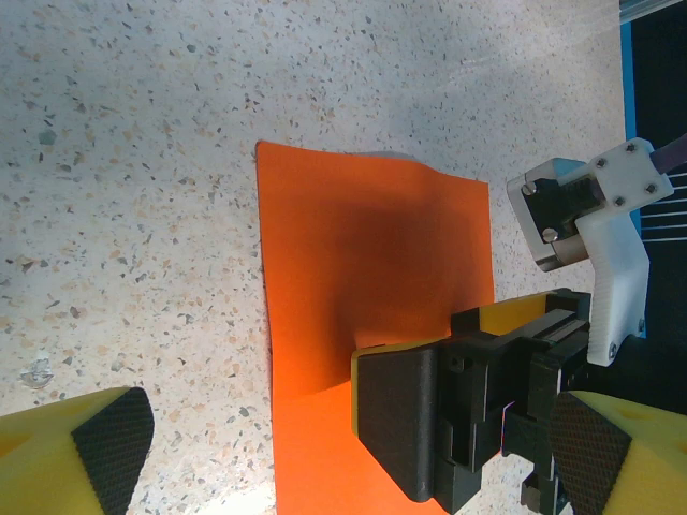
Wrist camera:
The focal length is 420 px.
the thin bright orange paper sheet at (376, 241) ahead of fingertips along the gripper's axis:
5 inches
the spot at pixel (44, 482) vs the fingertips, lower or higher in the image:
Lower
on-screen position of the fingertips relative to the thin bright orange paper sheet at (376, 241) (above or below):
Below
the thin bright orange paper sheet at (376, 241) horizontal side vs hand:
Right
